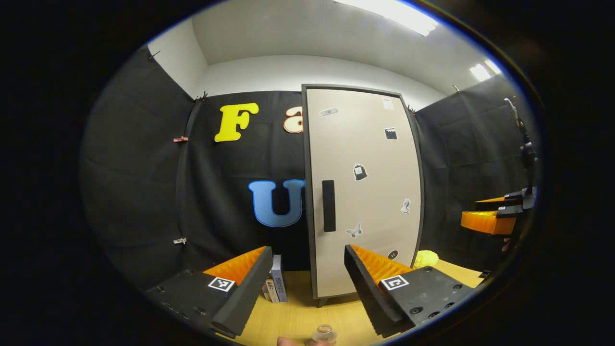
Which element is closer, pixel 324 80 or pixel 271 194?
pixel 271 194

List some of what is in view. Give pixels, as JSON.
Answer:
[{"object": "small clear bottle", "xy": [324, 333]}]

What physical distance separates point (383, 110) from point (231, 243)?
108.9 cm

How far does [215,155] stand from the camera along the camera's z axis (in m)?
0.84

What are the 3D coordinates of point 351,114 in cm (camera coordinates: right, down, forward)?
(14.7, -22.0, 44.6)

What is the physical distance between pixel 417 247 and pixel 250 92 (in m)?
1.41

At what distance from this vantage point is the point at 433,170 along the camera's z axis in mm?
1019

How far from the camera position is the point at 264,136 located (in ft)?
3.02

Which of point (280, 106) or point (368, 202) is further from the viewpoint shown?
point (280, 106)

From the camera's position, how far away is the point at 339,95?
459 millimetres

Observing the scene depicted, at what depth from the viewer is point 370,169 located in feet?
1.38

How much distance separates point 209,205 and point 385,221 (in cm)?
91.3

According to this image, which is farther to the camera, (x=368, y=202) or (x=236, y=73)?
(x=236, y=73)

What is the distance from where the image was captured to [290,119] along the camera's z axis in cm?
97.2

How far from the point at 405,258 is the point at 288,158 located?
83.7 cm

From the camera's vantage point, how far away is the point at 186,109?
2.447 ft

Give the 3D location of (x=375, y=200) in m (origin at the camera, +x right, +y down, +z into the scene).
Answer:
(0.201, 0.084, 0.411)

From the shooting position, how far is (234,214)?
809mm
